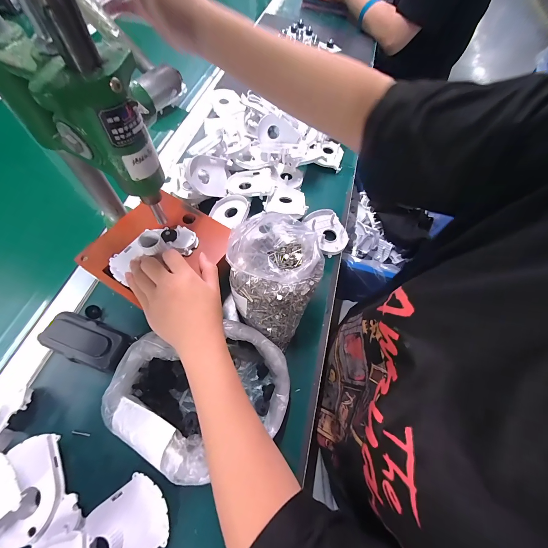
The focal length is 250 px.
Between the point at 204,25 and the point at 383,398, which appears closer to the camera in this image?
the point at 383,398

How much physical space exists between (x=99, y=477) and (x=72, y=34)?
15.23 inches

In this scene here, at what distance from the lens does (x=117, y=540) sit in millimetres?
248

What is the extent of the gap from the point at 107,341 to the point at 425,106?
0.43 meters

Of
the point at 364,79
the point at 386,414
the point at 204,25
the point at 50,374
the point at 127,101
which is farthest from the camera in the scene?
the point at 50,374

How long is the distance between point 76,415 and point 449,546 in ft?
1.23

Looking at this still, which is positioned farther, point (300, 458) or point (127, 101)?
point (300, 458)

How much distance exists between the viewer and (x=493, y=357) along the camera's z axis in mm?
171

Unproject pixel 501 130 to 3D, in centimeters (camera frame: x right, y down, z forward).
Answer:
(16.4, -10.3, 18.3)

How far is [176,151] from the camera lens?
1.714 feet

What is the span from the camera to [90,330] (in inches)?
12.74

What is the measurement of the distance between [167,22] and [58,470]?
1.489 ft

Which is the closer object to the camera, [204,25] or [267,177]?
[204,25]

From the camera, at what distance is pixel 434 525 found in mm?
157

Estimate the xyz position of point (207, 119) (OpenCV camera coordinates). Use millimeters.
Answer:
(-137, -319, 524)

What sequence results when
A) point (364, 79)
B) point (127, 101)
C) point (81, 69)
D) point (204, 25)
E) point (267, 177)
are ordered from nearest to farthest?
1. point (81, 69)
2. point (127, 101)
3. point (204, 25)
4. point (364, 79)
5. point (267, 177)

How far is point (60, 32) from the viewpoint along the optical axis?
0.15 m

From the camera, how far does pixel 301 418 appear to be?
1.045ft

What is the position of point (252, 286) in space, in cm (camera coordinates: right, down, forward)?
(-2.4, 1.5, 28.7)

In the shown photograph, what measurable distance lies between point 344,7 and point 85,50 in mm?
981

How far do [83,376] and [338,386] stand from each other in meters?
0.33

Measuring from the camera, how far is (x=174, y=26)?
24.5 cm

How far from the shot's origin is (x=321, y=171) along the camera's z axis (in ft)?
1.76
